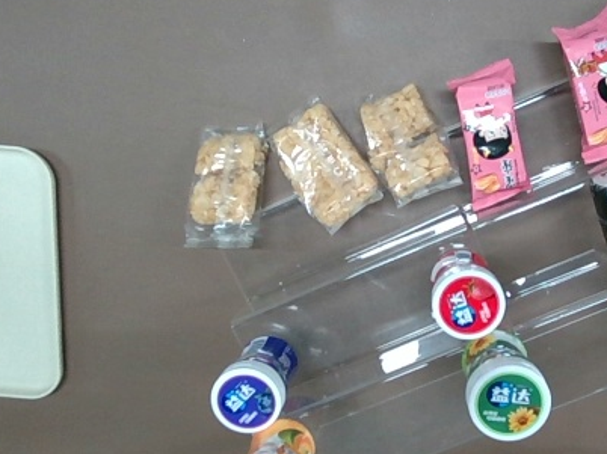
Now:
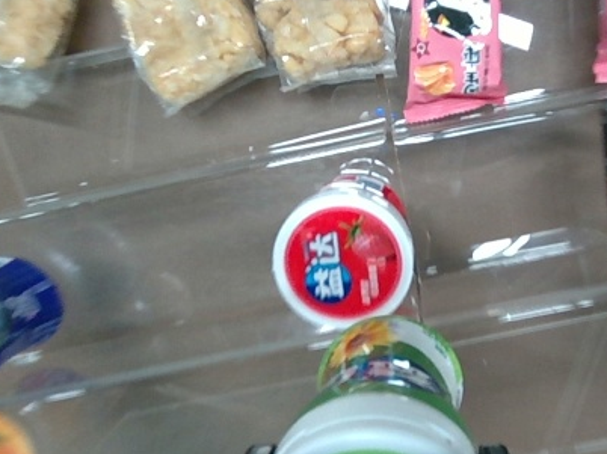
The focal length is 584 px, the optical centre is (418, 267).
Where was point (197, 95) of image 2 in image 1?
[346, 219]
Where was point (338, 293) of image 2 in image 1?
[470, 320]
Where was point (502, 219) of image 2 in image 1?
[543, 257]
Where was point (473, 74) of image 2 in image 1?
[509, 177]
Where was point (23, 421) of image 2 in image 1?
[303, 423]
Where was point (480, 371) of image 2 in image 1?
[548, 355]
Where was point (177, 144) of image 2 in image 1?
[329, 247]
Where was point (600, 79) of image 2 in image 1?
[586, 161]
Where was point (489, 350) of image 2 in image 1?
[551, 340]
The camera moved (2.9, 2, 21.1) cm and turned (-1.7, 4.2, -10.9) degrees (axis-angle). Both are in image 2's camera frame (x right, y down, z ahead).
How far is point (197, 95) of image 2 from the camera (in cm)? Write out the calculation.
Same point in image 1: (346, 219)
Lens distortion: small
Without the rotation = (346, 219) rotated by (1.7, -4.2, 10.9) degrees = (314, 184)
Shift in x = 314 - 197 = 117 px
Pixels from centre = 314 - 418 = -104 px
Depth = (focal length · move right - pixels from centre · move ahead) / shift = (584 · 2.9 - (-104) · 21.1) / 117 = (1693.6 - (-2194.4)) / 117 = 3888 / 117 = 33.2 cm
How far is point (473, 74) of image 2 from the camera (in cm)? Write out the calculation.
Same point in image 1: (509, 177)
Lens distortion: small
Without the rotation = (509, 177) rotated by (1.7, -4.2, 10.9) degrees = (483, 175)
Shift in y = 175 - 74 = 101 px
Pixels from centre = 175 - 267 = -92 px
Depth = (focal length · move down - pixels from centre · move ahead) / shift = (584 · 2 - (-92) · 21.1) / 101 = (1168 - (-1941.2)) / 101 = 3109.2 / 101 = 30.8 cm
